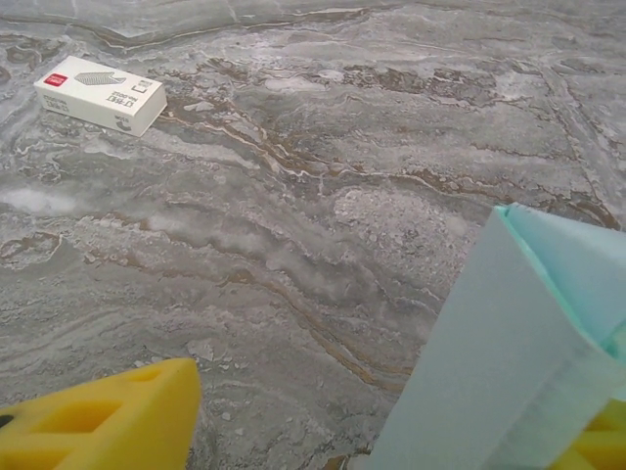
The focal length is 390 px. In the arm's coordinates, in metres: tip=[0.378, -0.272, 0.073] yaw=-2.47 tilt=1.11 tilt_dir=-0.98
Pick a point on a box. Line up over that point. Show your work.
Box: at (108, 97)
Where the gripper would land: (298, 426)
Gap right in the picture ≈ -0.105 m
Gap up in the picture ≈ 0.143 m
Picture right, in the arm's axes = (cos(yaw), sin(yaw)) = (cos(-2.47), sin(-2.47)) = (-0.783, -0.622)
Picture up, in the arm's axes = (-sin(yaw), cos(yaw)) = (0.622, -0.783)
Move = gap right × picture right + gap up × picture up = -0.105 × (-0.783, -0.622) + 0.143 × (0.622, -0.783) = (0.171, -0.047) m
Goal = tip + move = (0.378, -0.272) + (0.171, -0.047) = (0.549, -0.319) m
Distance to move = √(0.171² + (-0.047)²) = 0.177 m
Lined up before moving (within 0.02 m)? 0.177 ≥ 0.02, so no
